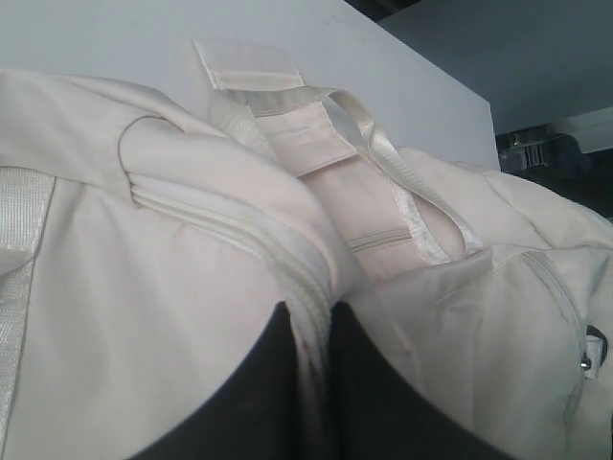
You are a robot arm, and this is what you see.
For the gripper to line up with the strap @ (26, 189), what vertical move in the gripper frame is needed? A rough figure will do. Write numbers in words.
One centimetre up.

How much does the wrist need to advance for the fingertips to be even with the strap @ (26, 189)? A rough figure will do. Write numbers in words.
Nine centimetres.

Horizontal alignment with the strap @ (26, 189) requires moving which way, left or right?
Left.

